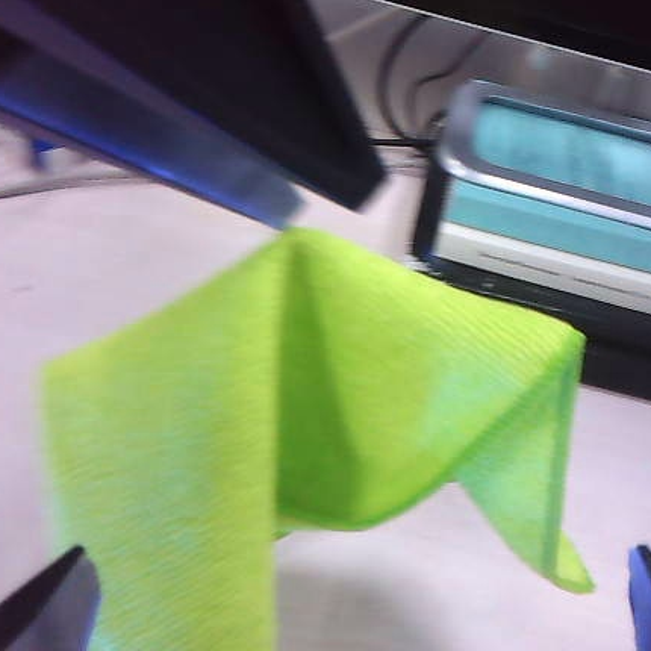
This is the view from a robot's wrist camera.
Question: How far forward, along the gripper's axis, is the soft neon yellow-green microfibre rag at (314, 389) from the tips of the jaws? Reply in plain English.
Answer: Around 83 mm forward.

Question: Would the gripper have to move left or right to meet the soft neon yellow-green microfibre rag at (314, 389)? Reply in plain English.
Answer: It's left for the soft neon yellow-green microfibre rag at (314, 389).

